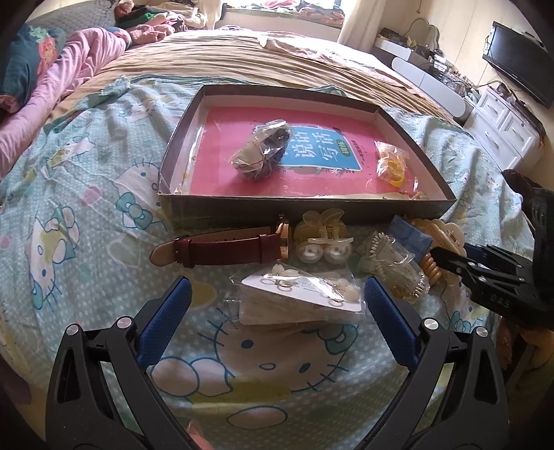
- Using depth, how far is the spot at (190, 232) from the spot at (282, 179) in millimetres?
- Estimated: 99 mm.
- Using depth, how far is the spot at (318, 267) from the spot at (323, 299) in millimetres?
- Estimated: 54 mm.
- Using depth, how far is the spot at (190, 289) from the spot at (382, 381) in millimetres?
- Estimated: 141 mm.
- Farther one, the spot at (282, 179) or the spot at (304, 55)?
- It's the spot at (304, 55).
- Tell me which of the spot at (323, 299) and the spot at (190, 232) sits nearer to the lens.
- That would be the spot at (323, 299).
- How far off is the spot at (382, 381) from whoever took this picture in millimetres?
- 103 mm, roughly.
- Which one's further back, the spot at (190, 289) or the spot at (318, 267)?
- The spot at (318, 267) is the more distant one.
